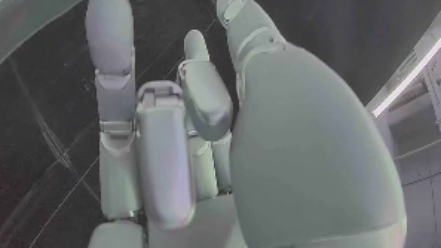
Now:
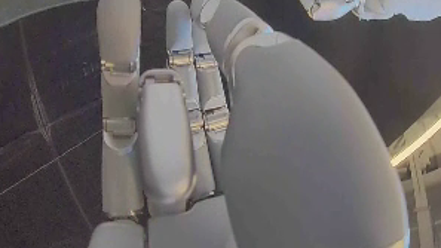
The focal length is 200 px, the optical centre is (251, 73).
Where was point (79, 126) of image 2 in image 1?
[94, 141]
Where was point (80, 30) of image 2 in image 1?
[73, 49]
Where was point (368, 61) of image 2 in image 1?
out of view
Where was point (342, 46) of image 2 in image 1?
out of view
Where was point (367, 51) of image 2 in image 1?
out of view
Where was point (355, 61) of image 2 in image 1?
out of view
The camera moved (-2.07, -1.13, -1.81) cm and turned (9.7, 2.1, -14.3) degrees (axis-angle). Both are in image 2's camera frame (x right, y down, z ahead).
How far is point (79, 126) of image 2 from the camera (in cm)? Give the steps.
In image 1: (94, 141)
Lens distortion: too large to triangulate
Estimated depth ≈ 52.0 cm
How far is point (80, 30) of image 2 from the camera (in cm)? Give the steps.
In image 1: (73, 49)
Lens distortion: too large to triangulate
Estimated depth ≈ 58.8 cm
